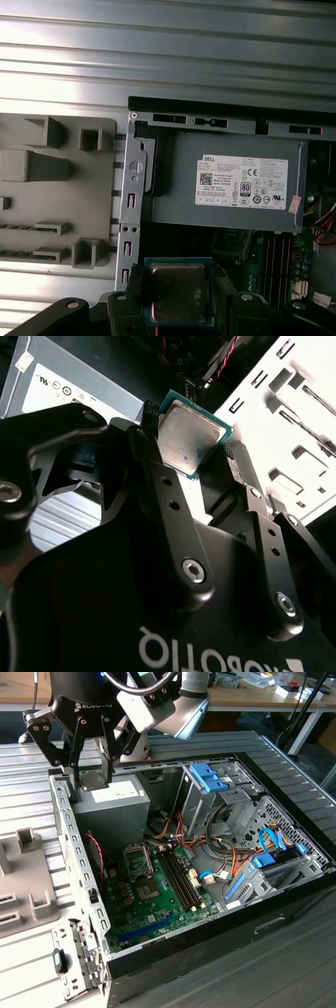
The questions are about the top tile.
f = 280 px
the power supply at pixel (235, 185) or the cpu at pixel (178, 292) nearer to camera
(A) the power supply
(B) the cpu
(B) the cpu
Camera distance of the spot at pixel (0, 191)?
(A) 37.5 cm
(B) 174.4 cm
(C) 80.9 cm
(A) 37.5 cm
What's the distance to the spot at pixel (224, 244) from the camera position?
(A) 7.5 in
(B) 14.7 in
(B) 14.7 in
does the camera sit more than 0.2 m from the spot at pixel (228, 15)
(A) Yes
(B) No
(A) Yes
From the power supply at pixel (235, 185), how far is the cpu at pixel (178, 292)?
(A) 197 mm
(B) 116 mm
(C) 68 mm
(B) 116 mm
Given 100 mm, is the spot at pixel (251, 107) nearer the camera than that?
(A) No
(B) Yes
(A) No
